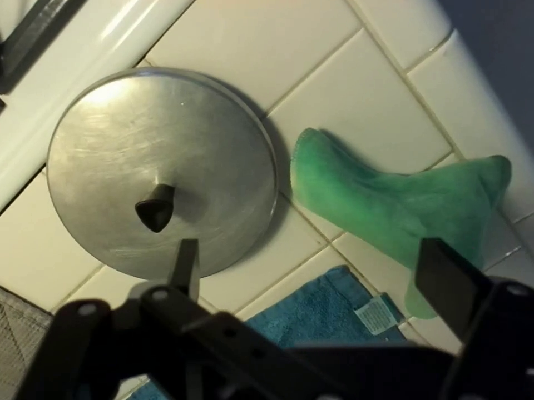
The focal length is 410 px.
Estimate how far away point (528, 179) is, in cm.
30.0
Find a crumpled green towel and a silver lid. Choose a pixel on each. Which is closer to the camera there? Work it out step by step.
Crumpled green towel: at (386, 205), depth: about 22.6 cm
Silver lid: at (209, 128), depth: about 26.1 cm
Compare the depths: 22.6 < 26.1
Answer: crumpled green towel
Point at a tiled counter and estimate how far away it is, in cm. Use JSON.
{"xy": [248, 44], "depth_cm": 25.8}
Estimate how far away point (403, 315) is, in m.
0.35
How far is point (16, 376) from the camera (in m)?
0.38
